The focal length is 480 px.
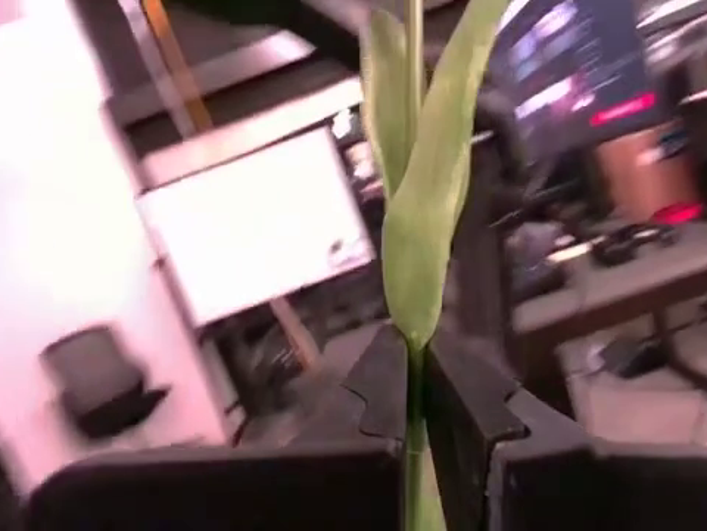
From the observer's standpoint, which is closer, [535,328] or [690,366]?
[535,328]

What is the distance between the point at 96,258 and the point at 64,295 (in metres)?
0.299

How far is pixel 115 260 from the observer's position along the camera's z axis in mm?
3050

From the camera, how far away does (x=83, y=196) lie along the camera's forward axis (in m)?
3.005

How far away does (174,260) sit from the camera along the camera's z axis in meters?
3.008

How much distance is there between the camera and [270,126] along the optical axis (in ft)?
10.475

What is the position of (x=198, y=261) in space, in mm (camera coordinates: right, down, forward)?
(-954, -24, 3012)

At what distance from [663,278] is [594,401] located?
178.8 cm

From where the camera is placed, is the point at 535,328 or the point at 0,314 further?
the point at 0,314

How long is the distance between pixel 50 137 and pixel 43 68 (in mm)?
414

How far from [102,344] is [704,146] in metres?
3.377

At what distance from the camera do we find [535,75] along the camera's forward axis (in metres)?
0.915

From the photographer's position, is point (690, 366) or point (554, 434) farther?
point (690, 366)

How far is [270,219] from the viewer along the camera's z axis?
2980 millimetres

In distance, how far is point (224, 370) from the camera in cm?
334.3

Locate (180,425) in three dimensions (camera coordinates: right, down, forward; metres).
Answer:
(-1.128, 1.046, 3.192)

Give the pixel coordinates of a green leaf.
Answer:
(419, 177)

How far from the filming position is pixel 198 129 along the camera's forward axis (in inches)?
125.72
